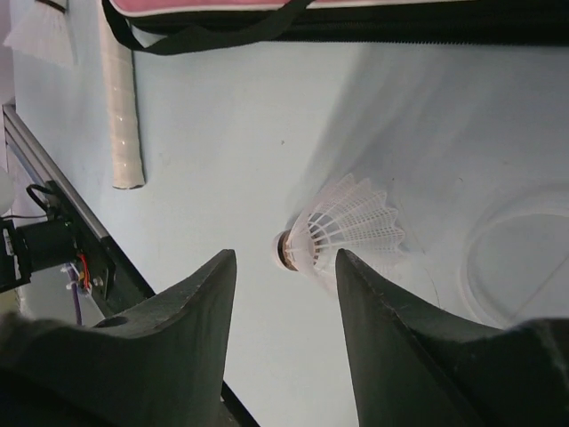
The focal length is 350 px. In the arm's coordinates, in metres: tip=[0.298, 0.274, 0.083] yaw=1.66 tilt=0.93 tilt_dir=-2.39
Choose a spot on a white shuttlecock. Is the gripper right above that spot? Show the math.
White shuttlecock: at (348, 217)
Going straight down, the gripper lands at: (362, 226)
Offset right in the image ≈ -0.009 m
Offset up in the image ≈ 0.005 m
Image right, in the arm's axes = (cos(yaw), sin(yaw)) = (cos(1.66), sin(1.66)) = (-0.089, 0.996)
Image up, in the arm's axes = (-sin(yaw), cos(yaw)) = (-0.996, -0.089)
Move = offset right × image right + offset up × image up = -0.009 × (-0.089, 0.996) + 0.005 × (-0.996, -0.089) = (-0.004, -0.009) m
Target = tip + move = (0.298, 0.274) + (-0.004, -0.009) = (0.294, 0.265) m
Length of the move = √((-0.004)² + (-0.009)²) = 0.010 m
Lined up (within 0.02 m)? 0.010 < 0.02, so yes
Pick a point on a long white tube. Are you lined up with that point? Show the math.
Long white tube: at (116, 55)
Going straight down, the gripper lands at: (362, 226)
Offset right in the image ≈ -0.231 m
Offset up in the image ≈ 0.124 m
Image right, in the arm's axes = (cos(yaw), sin(yaw)) = (cos(1.66), sin(1.66)) = (-0.089, 0.996)
Image up, in the arm's axes = (-sin(yaw), cos(yaw)) = (-0.996, -0.089)
Move = offset right × image right + offset up × image up = -0.231 × (-0.089, 0.996) + 0.124 × (-0.996, -0.089) = (-0.103, -0.241) m
Target = tip + move = (0.298, 0.274) + (-0.103, -0.241) = (0.195, 0.033) m
Length of the move = √((-0.103)² + (-0.241)²) = 0.262 m
Lined up (within 0.02 m)? 0.262 ≥ 0.02, so no
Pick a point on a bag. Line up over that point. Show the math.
Bag: at (194, 26)
Going straight down, the gripper lands at: (362, 226)
Offset right in the image ≈ -0.116 m
Offset up in the image ≈ 0.125 m
Image right, in the arm's axes = (cos(yaw), sin(yaw)) = (cos(1.66), sin(1.66)) = (-0.089, 0.996)
Image up, in the arm's axes = (-sin(yaw), cos(yaw)) = (-0.996, -0.089)
Move = offset right × image right + offset up × image up = -0.116 × (-0.089, 0.996) + 0.125 × (-0.996, -0.089) = (-0.114, -0.127) m
Target = tip + move = (0.298, 0.274) + (-0.114, -0.127) = (0.184, 0.147) m
Length of the move = √((-0.114)² + (-0.127)²) = 0.171 m
Already lined up (within 0.02 m)? 0.171 ≥ 0.02, so no
